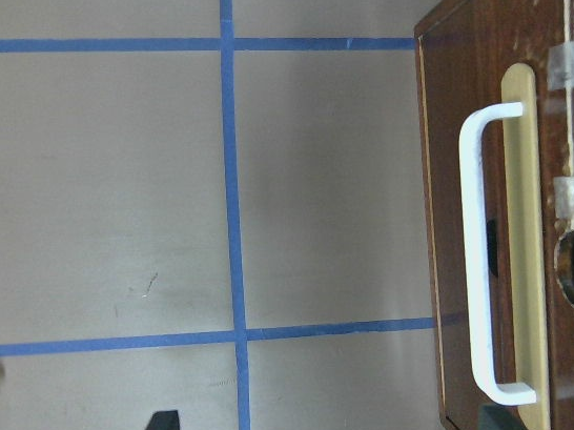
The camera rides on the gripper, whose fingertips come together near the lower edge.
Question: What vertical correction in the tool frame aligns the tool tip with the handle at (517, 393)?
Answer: Down by 4.0 centimetres

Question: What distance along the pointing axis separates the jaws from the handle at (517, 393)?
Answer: ~11.2 centimetres

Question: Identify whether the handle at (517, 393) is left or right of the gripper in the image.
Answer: Right

